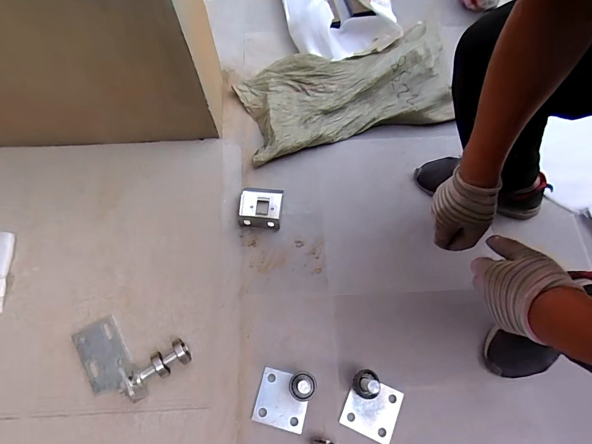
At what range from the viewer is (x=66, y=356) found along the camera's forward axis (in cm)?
69.1

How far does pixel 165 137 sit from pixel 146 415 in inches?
23.47

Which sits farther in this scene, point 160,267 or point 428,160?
point 428,160

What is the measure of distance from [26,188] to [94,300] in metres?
0.33

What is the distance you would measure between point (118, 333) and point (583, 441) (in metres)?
0.90

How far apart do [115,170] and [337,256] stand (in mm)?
560

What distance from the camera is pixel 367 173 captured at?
0.89 metres

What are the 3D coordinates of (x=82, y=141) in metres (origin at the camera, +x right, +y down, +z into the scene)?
(-0.508, -0.192, 0.850)

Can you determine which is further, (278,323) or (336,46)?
(336,46)

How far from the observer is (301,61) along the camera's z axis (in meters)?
0.92

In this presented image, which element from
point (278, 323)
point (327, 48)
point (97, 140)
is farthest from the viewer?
point (327, 48)

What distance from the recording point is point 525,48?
1.260ft

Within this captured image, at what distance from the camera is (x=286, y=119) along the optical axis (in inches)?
36.14

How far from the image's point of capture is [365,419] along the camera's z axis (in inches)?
26.73

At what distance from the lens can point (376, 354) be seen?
0.74 metres

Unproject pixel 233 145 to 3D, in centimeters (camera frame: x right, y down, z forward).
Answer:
(-15.8, -19.2, 89.9)

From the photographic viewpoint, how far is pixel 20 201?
0.81m

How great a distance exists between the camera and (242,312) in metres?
0.76

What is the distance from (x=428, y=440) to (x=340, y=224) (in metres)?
0.46

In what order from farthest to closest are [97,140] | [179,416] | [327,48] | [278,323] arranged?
[327,48], [97,140], [278,323], [179,416]

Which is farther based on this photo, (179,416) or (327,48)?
(327,48)

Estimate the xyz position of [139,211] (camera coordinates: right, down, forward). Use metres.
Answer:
(-0.353, -0.024, 0.806)

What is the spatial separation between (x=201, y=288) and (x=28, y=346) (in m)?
0.34
